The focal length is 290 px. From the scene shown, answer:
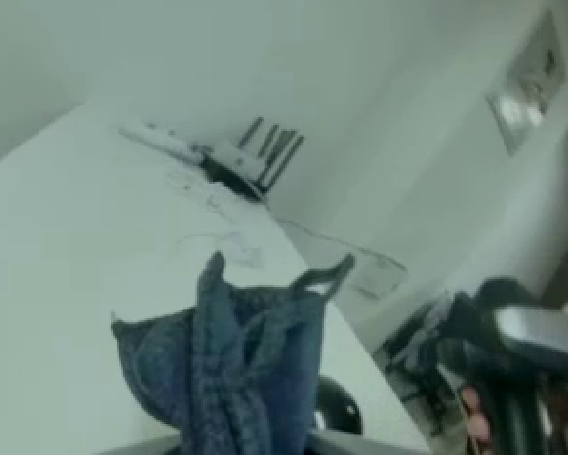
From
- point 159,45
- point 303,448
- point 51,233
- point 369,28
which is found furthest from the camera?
point 369,28

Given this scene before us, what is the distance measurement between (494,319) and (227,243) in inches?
15.88

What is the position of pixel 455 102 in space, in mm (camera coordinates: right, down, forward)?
(623, -466, 1013)

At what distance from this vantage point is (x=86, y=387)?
0.158 m

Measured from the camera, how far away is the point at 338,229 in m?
1.184

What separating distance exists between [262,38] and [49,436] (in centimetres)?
97.6

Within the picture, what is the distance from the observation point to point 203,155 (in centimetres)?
77.9

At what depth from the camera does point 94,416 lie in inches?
5.67

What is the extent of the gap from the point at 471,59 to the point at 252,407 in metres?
1.364

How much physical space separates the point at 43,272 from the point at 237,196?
0.564 m

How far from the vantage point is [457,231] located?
133.9 cm

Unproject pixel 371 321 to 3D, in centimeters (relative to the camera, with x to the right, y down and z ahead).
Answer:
(44.9, 45.4, 141.2)

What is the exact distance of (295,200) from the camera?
1.131m

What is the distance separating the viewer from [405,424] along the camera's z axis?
1.113ft

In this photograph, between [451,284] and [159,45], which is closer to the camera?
[159,45]

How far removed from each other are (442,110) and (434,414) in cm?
158.9

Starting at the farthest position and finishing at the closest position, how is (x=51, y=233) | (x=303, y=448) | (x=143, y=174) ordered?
(x=143, y=174), (x=51, y=233), (x=303, y=448)

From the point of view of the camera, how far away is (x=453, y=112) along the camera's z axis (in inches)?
39.75

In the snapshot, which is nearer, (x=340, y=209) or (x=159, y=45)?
(x=159, y=45)

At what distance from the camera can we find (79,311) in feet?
0.679

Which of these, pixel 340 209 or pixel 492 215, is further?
pixel 492 215

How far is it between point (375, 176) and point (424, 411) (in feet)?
4.583

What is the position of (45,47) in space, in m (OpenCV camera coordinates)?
(-0.572, -0.494, 0.571)
